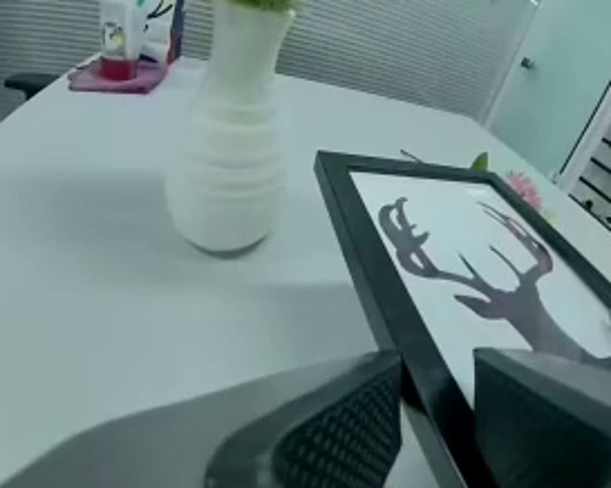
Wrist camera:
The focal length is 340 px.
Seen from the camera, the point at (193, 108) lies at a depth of 0.24 m.
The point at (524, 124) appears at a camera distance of 1.95 m.
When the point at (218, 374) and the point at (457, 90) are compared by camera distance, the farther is the point at (457, 90).
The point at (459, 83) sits 1.34 m from the camera.
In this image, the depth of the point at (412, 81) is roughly 1.31 m.
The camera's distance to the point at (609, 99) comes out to 1.40 m.
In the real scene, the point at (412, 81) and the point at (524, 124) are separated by 1.28 m, point to point.
